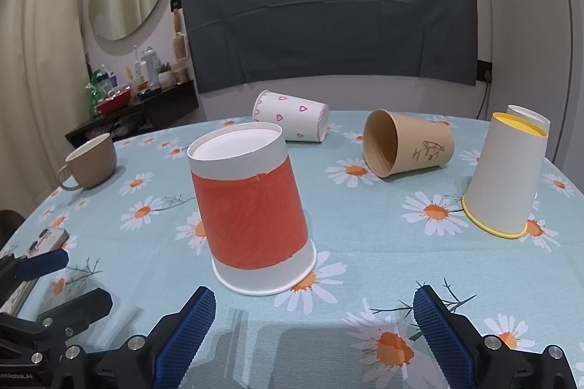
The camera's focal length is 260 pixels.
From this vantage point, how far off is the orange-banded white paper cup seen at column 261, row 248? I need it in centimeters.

14.1 cm

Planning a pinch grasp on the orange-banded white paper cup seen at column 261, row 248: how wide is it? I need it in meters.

0.057 m

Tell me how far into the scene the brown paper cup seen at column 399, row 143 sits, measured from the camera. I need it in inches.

8.5 in

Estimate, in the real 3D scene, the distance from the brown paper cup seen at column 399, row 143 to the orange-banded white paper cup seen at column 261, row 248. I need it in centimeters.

15.6 cm

